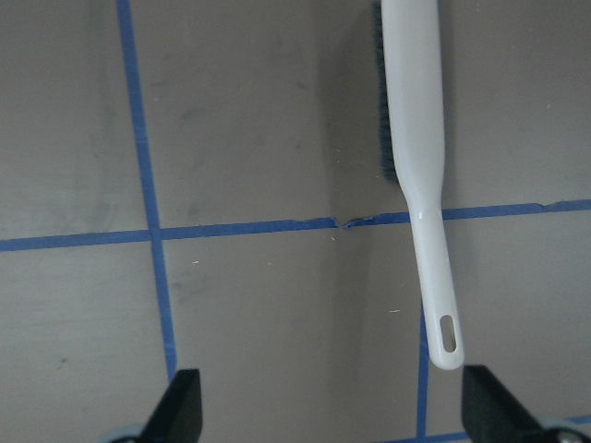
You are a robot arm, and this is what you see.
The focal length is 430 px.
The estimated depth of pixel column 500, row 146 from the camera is 0.37 meters.
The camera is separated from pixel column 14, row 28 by 0.31 meters.
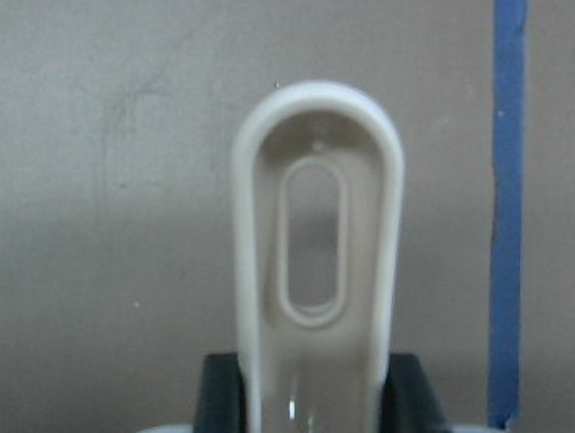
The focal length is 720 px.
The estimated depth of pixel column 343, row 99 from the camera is 0.13 meters.
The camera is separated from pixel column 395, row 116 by 0.24 meters.
